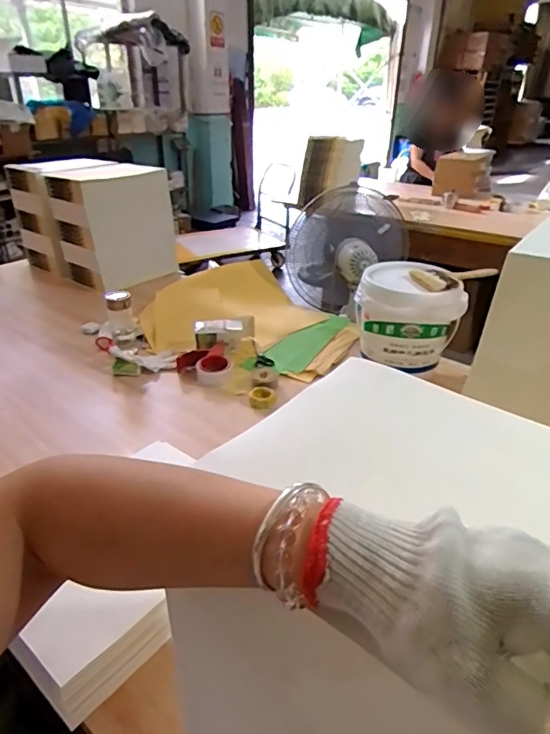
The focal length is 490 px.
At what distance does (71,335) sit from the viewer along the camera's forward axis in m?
1.554

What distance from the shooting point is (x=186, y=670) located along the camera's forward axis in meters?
0.480

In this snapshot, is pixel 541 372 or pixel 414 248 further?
pixel 414 248

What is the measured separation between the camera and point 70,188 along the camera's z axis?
67.49 inches

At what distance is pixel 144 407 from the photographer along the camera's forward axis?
125.8 cm

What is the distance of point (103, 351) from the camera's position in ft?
4.634

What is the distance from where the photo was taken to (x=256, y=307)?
5.393 feet

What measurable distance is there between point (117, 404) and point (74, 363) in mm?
271

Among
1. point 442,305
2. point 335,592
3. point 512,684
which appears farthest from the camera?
point 442,305

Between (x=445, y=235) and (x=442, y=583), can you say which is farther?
(x=445, y=235)

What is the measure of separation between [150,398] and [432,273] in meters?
0.789

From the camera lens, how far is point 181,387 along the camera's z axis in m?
1.278

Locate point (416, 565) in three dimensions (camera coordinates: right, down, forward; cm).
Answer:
(6.1, 8.5, 21.1)

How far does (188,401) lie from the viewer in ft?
4.173

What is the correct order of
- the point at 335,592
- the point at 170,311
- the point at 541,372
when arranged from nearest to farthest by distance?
the point at 335,592, the point at 541,372, the point at 170,311

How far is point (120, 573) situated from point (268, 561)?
94 mm

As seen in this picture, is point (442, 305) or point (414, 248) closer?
point (442, 305)

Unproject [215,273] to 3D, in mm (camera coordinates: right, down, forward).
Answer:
(-196, -305, 1612)

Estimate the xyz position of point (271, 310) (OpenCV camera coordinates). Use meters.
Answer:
(-0.013, -0.188, 1.646)

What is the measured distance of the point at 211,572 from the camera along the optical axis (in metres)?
0.251

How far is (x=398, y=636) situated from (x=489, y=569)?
4.6 cm

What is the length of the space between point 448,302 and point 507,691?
1.091 meters

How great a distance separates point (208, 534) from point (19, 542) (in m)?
0.114
